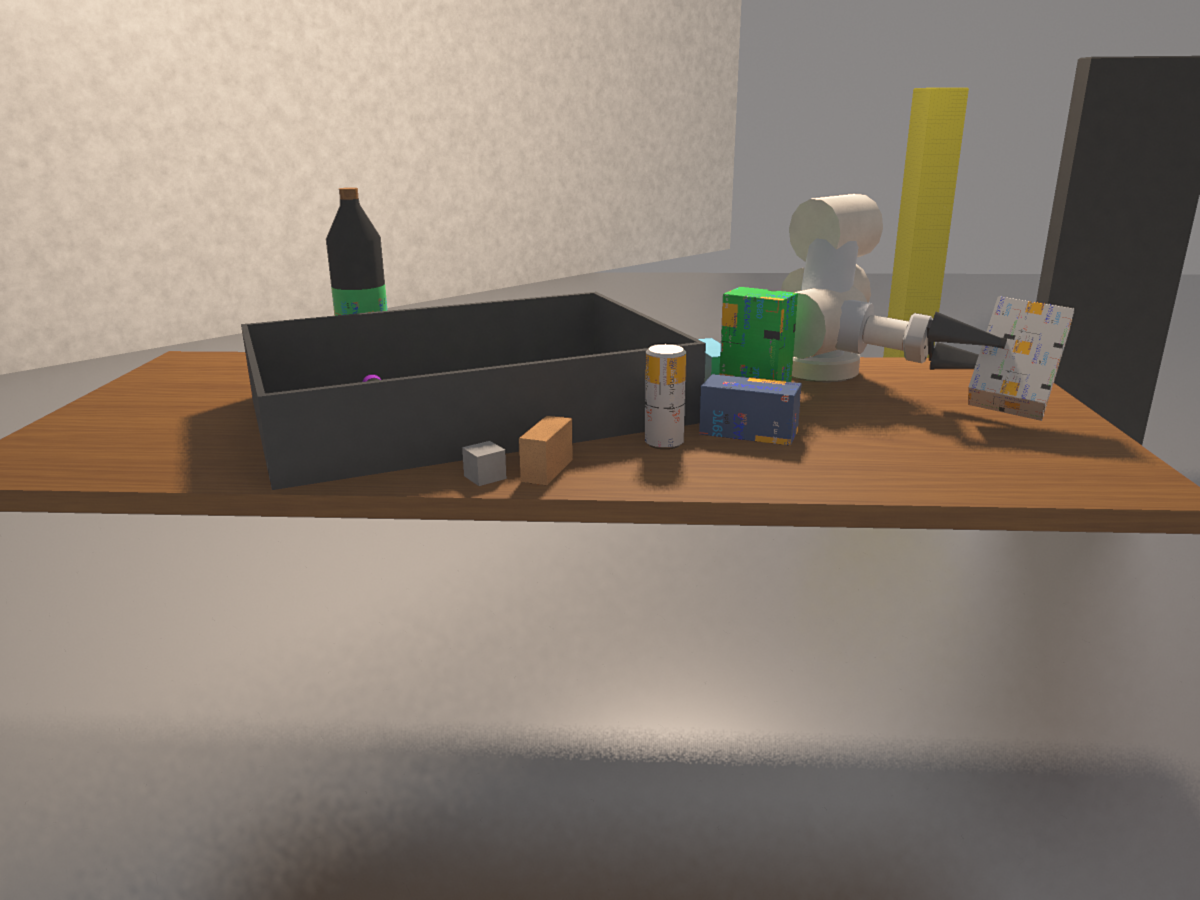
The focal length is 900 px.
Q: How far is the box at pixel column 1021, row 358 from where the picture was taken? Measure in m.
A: roughly 1.25 metres
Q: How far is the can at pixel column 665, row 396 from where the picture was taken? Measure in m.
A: roughly 1.19 metres
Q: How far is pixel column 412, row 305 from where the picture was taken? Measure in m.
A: roughly 4.96 metres
